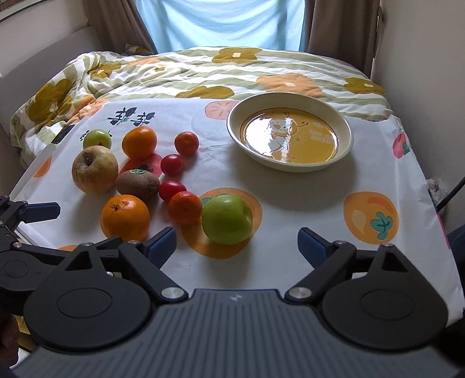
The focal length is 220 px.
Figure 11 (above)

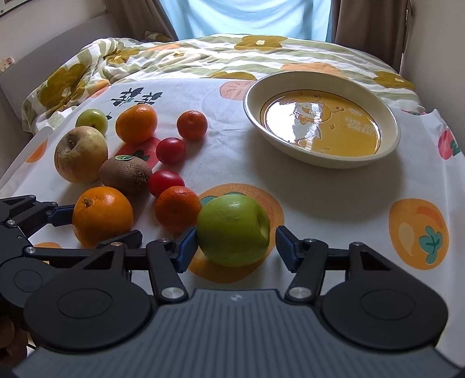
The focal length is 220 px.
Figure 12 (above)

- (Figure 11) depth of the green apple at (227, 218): 20.4 centimeters
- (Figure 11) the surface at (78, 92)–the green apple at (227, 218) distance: 117.2 centimeters
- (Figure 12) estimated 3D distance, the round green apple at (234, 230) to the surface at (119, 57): 138.5 centimeters
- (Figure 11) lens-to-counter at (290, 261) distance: 21.5 centimeters
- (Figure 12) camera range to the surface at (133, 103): 34.8 centimeters
